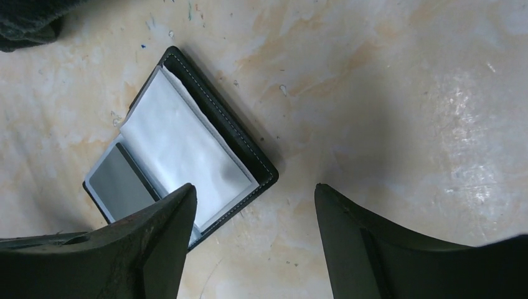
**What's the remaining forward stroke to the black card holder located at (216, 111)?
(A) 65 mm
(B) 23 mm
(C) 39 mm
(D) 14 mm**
C

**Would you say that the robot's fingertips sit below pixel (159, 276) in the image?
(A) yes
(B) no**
B

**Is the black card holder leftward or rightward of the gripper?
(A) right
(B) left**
B

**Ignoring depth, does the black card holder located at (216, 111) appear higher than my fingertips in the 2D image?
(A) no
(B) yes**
B

